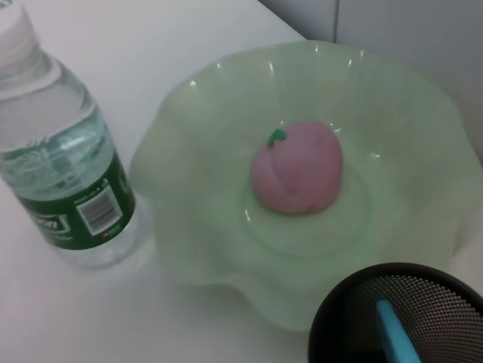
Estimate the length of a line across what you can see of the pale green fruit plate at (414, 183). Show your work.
Real size ~ 21.6 cm
Edge pixels: (157, 241), (456, 108)
Size in pixels = sqrt((456 - 157)**2 + (241 - 108)**2) = 327 px
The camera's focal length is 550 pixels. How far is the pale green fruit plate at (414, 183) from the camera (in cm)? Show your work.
Depth = focal length * real size / size in pixels = 550 * 21.6 / 327 = 36.3 cm
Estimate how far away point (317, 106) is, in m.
0.418
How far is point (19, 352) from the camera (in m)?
0.326
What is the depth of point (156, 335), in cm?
33.3
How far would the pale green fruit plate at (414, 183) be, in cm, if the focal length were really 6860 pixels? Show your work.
Depth = focal length * real size / size in pixels = 6860 * 21.6 / 327 = 453.1 cm
